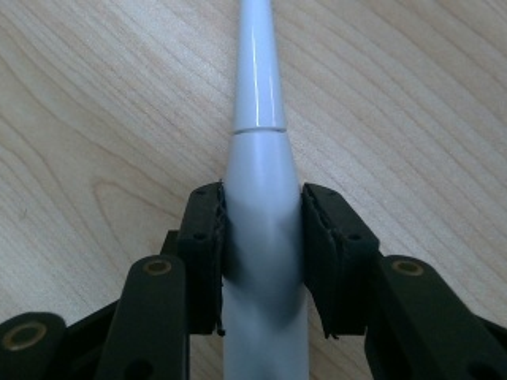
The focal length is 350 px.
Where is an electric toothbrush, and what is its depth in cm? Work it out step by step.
Position in the image: (259, 159)
Edge pixels: (224, 190), (300, 190)
Size in the image = 300 - 224 = 76 px
Physical size ≈ 2.0 cm
Distance = focal length · physical size / size in the image = 350 · 2.0 / 76 = 9.2 cm
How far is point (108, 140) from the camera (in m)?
0.12
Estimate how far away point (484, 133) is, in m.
0.11
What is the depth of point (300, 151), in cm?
11.4
